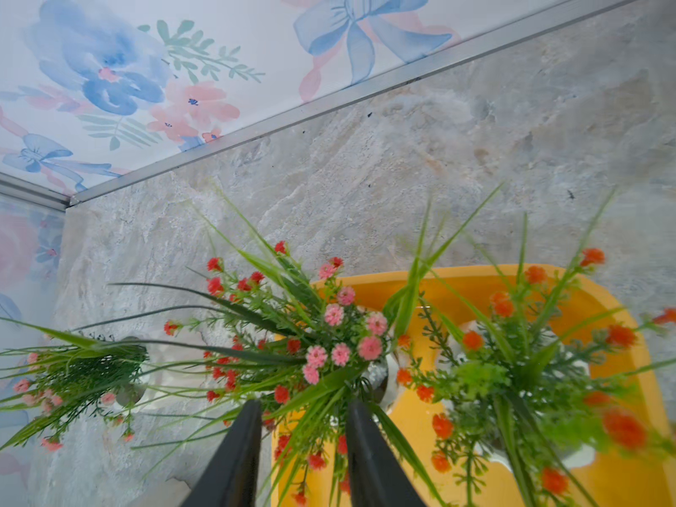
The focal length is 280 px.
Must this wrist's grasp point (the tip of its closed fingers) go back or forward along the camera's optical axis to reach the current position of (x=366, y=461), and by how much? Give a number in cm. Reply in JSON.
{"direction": "back", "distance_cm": 2.3}

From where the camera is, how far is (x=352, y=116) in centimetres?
35.4

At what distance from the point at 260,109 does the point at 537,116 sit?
300 millimetres

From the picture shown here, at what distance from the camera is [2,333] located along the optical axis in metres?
0.452

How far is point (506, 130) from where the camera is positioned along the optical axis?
29.5cm

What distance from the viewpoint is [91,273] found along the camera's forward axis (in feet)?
1.446

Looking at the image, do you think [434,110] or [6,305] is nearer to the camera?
[434,110]

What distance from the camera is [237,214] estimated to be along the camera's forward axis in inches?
14.69

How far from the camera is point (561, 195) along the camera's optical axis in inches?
10.61

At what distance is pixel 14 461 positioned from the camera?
0.410 metres

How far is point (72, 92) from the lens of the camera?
0.302m

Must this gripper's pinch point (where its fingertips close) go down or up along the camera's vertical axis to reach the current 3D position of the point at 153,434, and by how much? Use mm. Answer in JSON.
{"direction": "down", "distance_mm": 168}

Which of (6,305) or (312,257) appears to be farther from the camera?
(6,305)

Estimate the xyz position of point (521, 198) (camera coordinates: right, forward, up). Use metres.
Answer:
(0.164, 0.278, 0.047)

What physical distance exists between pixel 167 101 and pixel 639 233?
18.84 inches

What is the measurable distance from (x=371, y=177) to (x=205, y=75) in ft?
0.711

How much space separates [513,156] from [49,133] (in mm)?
577

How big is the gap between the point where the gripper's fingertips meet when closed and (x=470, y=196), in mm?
261

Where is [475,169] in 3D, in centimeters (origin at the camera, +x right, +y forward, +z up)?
(13.2, 29.6, 7.7)

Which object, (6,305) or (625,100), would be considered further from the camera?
(6,305)

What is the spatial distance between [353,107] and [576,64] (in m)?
0.212

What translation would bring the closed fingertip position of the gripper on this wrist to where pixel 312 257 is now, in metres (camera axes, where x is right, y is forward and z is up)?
(-0.022, 0.232, 0.046)

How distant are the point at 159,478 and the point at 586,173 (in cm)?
54.0

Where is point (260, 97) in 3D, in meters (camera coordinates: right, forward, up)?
(-0.097, 0.341, 0.179)

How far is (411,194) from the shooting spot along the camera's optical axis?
12.18 inches
